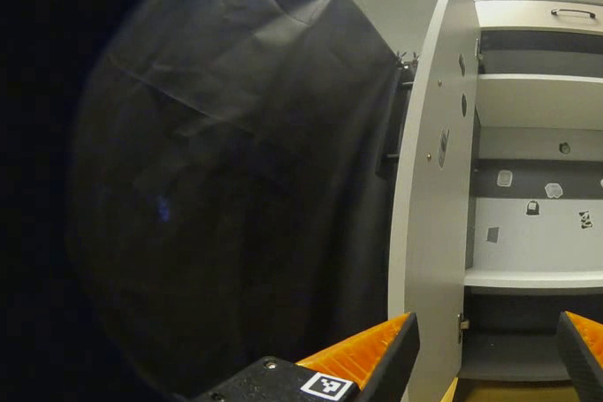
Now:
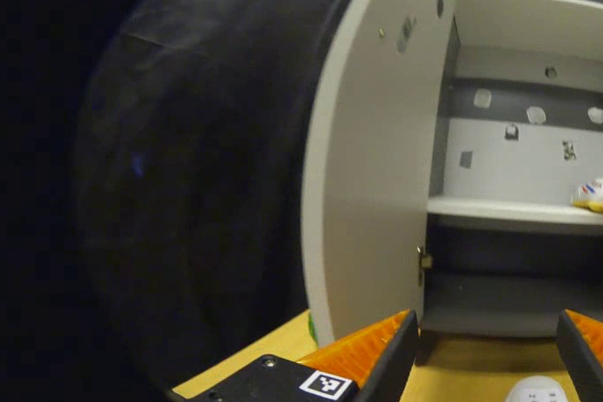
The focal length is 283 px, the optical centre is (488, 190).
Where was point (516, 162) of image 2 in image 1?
[538, 234]
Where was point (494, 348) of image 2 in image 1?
[525, 399]
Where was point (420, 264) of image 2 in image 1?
[459, 326]
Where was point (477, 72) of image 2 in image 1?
[498, 153]
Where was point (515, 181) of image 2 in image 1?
[539, 250]
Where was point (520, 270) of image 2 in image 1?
[547, 330]
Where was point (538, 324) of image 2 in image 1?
[564, 374]
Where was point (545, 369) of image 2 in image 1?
out of view
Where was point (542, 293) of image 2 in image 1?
hidden
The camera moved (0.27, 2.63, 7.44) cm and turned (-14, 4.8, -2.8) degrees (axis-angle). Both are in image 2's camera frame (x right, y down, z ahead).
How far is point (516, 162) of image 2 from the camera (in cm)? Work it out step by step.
Match in image 1: (538, 234)
Lens distortion: too large to triangulate
Depth by eye ≈ 66.6 cm
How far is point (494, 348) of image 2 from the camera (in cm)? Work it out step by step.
Match in image 1: (525, 399)
Lens distortion: too large to triangulate
Depth by eye ≈ 48.6 cm
